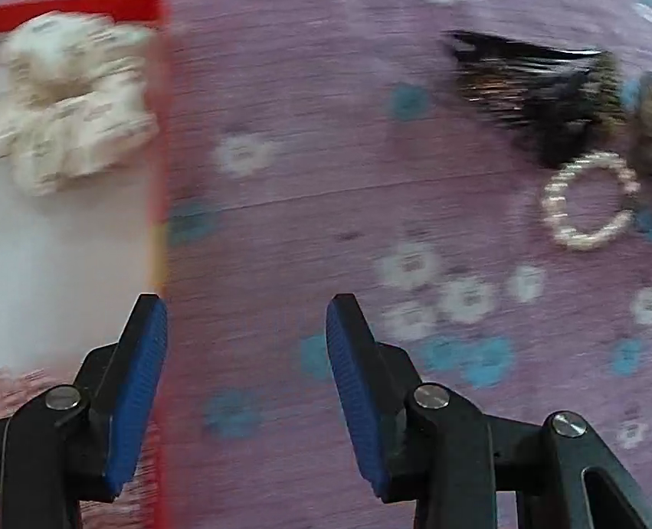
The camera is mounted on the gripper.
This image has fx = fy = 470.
Please tell me the depth of point (15, 60) as seen from the camera.
1) 0.055 metres 2) 0.113 metres 3) 0.079 metres 4) 0.162 metres
4
Please tell me the depth of point (528, 185) as seen from the camera.
1) 0.237 metres 2) 1.086 metres 3) 0.507 metres 4) 0.110 metres
1
Please tell me the depth of point (490, 215) as seen from the camera.
1) 0.368 metres 2) 0.229 metres
2
Please tell me the depth of point (237, 342) as seen from the camera.
1) 0.197 metres 2) 0.359 metres
1
Please tell me the depth of point (440, 402) as seen from the camera.
1) 0.084 metres 2) 0.170 metres
1
Please tell me the depth of point (142, 115) as seen from the camera.
1) 0.179 metres 2) 0.088 metres 3) 0.043 metres 4) 0.021 metres
1
does the camera sit more than 0.4 metres from point (312, 354)
1) No 2) Yes
1
Please compute the straight-line distance between point (142, 115) and point (440, 402).
1) 0.050 metres 2) 0.162 metres 3) 0.090 metres
2
